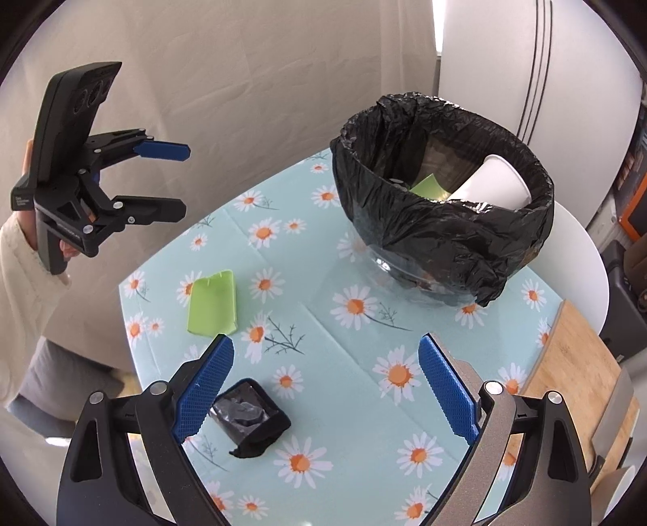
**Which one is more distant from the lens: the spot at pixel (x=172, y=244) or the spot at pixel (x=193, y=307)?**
the spot at pixel (x=172, y=244)

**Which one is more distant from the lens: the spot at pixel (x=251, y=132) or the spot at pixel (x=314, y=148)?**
the spot at pixel (x=314, y=148)

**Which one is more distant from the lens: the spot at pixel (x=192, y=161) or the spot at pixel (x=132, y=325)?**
the spot at pixel (x=192, y=161)

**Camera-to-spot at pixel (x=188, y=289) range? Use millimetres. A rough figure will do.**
369 mm

